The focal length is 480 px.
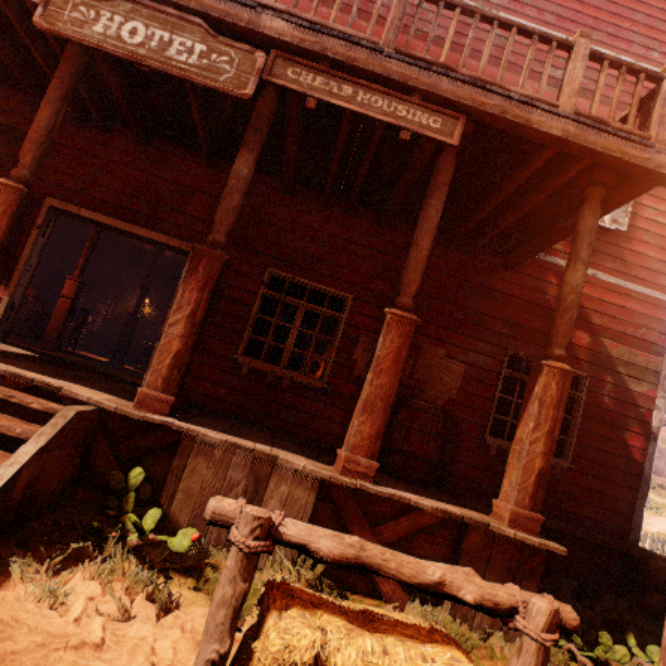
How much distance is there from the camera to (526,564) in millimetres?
4496

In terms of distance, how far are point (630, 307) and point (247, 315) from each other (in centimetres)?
627

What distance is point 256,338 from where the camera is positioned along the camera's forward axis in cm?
746

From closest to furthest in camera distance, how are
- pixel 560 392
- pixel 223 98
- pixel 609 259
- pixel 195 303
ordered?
pixel 195 303
pixel 560 392
pixel 223 98
pixel 609 259

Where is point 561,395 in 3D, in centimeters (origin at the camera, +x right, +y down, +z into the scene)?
(225, 62, 483)

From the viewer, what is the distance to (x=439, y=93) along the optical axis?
457cm

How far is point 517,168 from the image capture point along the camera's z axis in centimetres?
567

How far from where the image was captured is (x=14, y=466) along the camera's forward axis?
9.80 feet

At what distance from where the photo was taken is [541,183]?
5809 millimetres

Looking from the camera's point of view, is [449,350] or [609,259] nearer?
[449,350]

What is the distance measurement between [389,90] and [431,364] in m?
4.22

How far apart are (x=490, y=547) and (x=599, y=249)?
19.2 feet

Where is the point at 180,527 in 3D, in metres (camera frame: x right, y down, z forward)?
(-1.33, 1.69, 4.09)

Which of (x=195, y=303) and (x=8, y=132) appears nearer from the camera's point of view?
(x=195, y=303)

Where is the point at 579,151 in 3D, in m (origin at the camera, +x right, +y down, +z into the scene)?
(2.38, -1.75, 4.77)

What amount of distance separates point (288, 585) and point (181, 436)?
2.13 meters

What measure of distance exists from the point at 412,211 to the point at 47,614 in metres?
6.61

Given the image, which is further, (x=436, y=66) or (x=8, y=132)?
(x=8, y=132)

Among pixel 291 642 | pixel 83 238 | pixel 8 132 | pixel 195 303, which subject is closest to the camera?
pixel 291 642

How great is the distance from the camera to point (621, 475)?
7718mm

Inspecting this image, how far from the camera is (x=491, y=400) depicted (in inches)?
300

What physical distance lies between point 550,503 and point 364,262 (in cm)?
470

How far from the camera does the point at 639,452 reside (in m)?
7.81
